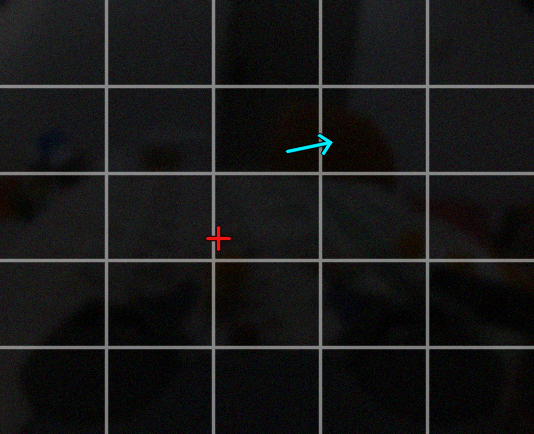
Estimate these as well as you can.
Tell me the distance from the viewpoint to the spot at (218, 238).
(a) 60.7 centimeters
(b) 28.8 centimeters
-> b
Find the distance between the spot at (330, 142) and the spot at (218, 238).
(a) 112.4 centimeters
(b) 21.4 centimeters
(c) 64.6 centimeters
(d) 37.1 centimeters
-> c
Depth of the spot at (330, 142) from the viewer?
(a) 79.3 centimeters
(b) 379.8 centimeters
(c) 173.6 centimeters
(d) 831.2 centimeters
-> a
